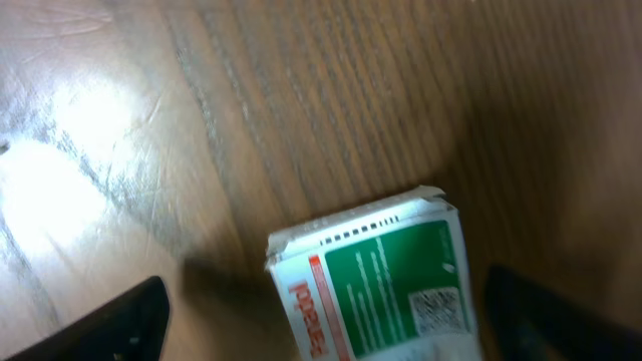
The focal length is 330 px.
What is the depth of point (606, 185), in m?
0.121
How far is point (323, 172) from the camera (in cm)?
10.5
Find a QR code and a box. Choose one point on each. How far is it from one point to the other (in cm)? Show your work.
QR code: pixel (435, 304), depth ≈ 9.2 cm
Box: pixel (366, 266), depth ≈ 8.9 cm
Gap across the image ≈ 2.3 cm
Depth gap = 9.2 - 8.9 = 0.3 cm
Distance = √(gap across the image² + depth gap²) = √(2.3² + 0.3²) = 2.3 cm
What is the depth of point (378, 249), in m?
0.088
